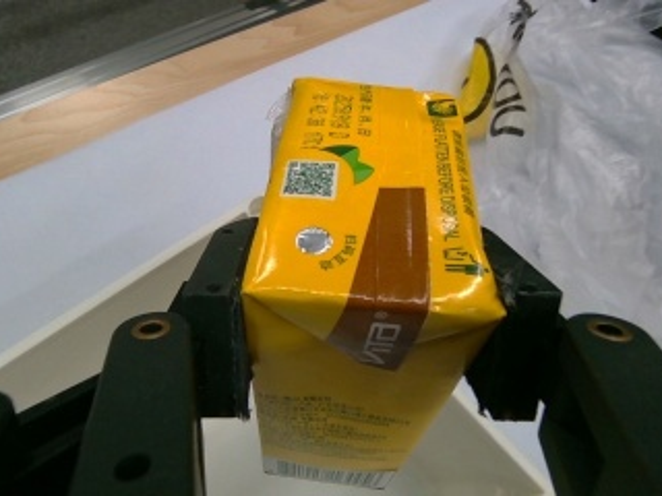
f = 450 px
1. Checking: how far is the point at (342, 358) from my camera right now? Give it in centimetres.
Approximately 8.3 centimetres.
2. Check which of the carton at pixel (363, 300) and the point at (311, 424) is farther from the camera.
The point at (311, 424), I'd say.
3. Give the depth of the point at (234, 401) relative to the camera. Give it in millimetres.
It's 81 millimetres away.
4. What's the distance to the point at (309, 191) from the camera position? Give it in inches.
3.3 inches, roughly.
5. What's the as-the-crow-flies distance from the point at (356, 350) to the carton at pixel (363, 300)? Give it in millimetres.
I get 13 millimetres.
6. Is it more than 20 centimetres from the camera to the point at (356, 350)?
no
